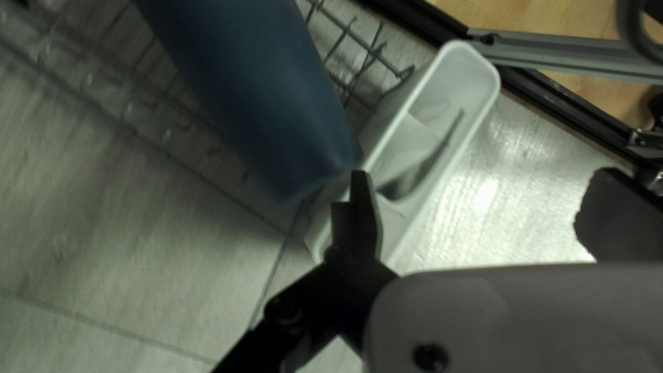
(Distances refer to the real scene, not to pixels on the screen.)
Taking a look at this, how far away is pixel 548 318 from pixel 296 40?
18.0 centimetres

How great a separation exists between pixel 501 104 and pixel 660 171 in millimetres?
182

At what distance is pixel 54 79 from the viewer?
26.2 centimetres

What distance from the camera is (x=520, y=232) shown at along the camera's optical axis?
35.3cm

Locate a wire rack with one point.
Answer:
(376, 51)

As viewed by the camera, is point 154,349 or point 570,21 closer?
point 154,349

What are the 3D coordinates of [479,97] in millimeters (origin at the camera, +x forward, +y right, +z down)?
(232, 95, -54)

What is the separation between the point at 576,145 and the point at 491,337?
375 millimetres

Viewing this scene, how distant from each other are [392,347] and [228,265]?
0.237 m

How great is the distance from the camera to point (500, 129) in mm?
349

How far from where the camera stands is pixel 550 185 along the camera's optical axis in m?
0.362

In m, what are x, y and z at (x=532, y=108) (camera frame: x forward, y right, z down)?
(0.360, 0.199, -0.073)

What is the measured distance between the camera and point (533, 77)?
0.337 metres

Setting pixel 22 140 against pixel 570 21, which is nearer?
pixel 22 140

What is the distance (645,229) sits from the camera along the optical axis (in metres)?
0.121

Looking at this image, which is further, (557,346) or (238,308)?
(238,308)

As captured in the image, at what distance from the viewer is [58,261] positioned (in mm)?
262

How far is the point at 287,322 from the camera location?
0.314ft
